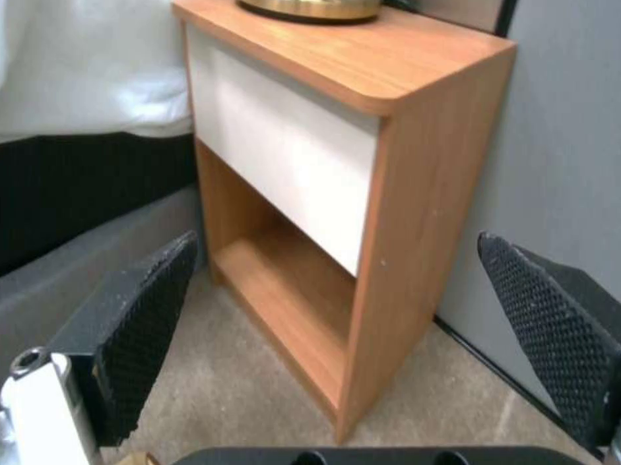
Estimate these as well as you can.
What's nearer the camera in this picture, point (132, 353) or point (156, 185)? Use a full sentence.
Of point (132, 353) and point (156, 185), the shallower in depth is point (132, 353).

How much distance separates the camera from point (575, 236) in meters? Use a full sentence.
Point (575, 236) has a depth from the camera of 0.461 m.

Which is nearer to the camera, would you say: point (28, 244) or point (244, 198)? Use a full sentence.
Looking at point (28, 244) and point (244, 198), what sits nearer the lens is point (28, 244).

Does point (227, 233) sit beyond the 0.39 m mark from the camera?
yep

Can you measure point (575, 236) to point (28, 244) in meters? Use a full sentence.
Measured point to point, point (575, 236) and point (28, 244) are 0.796 m apart.

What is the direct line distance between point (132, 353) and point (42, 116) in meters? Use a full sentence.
distance from point (132, 353) to point (42, 116) is roughly 0.457 m

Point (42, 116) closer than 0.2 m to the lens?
nope

